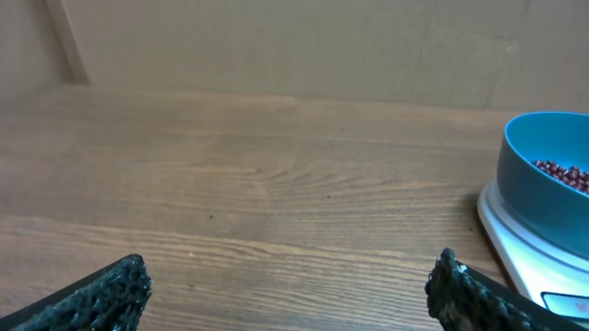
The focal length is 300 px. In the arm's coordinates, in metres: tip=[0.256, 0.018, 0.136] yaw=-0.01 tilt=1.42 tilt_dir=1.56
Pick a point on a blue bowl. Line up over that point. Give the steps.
Blue bowl: at (547, 134)
Where the gripper would land: below the image
Error right in the image ≈ 0.271 m
Error up in the image ≈ 0.224 m
Image right, in the arm's axes = (cos(yaw), sin(yaw)) = (cos(-0.01), sin(-0.01)) = (1.000, -0.010)
Image up, in the arm's axes = (-sin(yaw), cos(yaw)) = (0.010, 1.000)
Move = error right × image right + error up × image up = 0.271 × (1.000, -0.010) + 0.224 × (0.010, 1.000) = (0.273, 0.221) m
Goal = tip + move = (0.256, 0.018) + (0.273, 0.221) = (0.529, 0.239) m
Length of the move = √(0.273² + 0.221²) = 0.351 m
Lined up already (within 0.02 m)? 0.351 ≥ 0.02, so no
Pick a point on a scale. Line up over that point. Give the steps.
Scale: at (548, 271)
Where the gripper would land: below the image
Error right in the image ≈ 0.213 m
Error up in the image ≈ 0.094 m
Image right, in the arm's axes = (cos(yaw), sin(yaw)) = (cos(-0.01), sin(-0.01)) = (1.000, -0.010)
Image up, in the arm's axes = (-sin(yaw), cos(yaw)) = (0.010, 1.000)
Move = error right × image right + error up × image up = 0.213 × (1.000, -0.010) + 0.094 × (0.010, 1.000) = (0.214, 0.092) m
Goal = tip + move = (0.256, 0.018) + (0.214, 0.092) = (0.470, 0.110) m
Length of the move = √(0.214² + 0.092²) = 0.233 m
Lined up already (within 0.02 m)? 0.233 ≥ 0.02, so no
